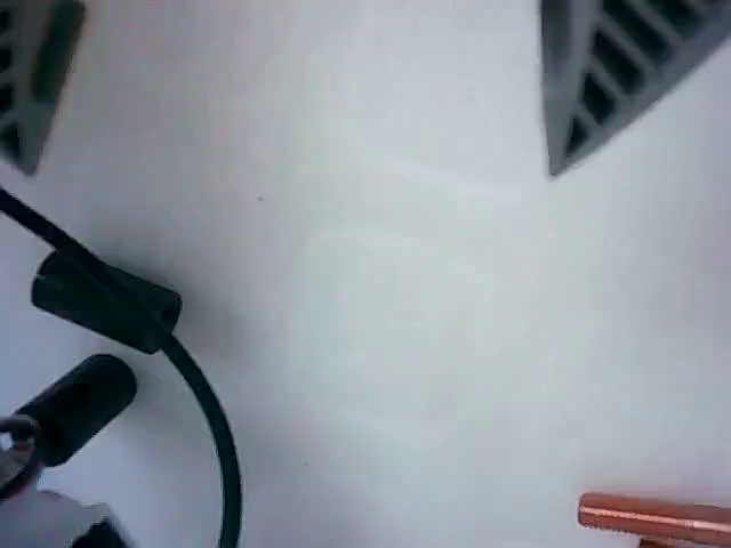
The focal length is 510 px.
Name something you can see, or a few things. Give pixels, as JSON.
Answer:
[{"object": "black cable", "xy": [211, 412]}]

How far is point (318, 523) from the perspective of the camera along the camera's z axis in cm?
22.1
